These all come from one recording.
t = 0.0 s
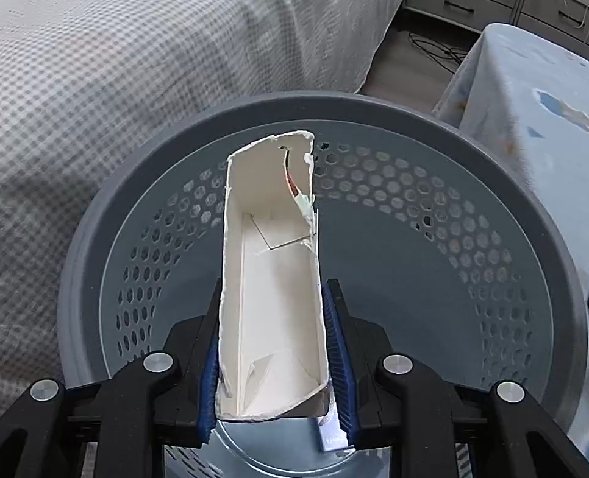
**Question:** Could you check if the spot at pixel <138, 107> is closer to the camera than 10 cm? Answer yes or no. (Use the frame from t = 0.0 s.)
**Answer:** no

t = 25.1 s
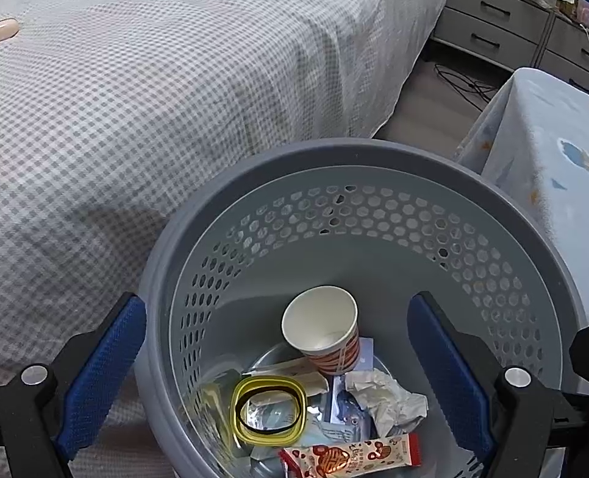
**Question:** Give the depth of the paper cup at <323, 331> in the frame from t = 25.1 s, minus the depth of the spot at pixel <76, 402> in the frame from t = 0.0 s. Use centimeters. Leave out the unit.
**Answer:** 27.1

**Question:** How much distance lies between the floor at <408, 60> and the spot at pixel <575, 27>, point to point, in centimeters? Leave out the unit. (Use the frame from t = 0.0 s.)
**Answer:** 78.2

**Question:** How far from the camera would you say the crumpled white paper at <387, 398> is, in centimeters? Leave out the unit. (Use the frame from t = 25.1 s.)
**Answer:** 34.2

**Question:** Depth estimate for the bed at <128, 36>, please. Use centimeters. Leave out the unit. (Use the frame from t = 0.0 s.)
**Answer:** 20.7

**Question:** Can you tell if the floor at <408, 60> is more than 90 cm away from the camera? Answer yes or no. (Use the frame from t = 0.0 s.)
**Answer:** yes

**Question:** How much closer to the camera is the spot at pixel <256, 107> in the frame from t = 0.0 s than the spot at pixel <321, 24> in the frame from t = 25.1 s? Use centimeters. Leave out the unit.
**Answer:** 13.2

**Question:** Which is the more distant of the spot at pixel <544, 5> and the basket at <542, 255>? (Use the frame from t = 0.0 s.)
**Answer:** spot at pixel <544, 5>

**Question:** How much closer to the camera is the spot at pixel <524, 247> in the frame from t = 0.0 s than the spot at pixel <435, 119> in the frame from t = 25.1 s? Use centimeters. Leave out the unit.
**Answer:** 94.1

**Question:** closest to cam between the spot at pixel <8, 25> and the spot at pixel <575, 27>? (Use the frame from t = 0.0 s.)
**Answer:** spot at pixel <8, 25>

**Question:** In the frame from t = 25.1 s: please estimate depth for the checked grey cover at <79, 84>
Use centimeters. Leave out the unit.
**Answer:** 19.8

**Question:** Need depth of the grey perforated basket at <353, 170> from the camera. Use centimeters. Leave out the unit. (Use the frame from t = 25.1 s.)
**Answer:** 27.4

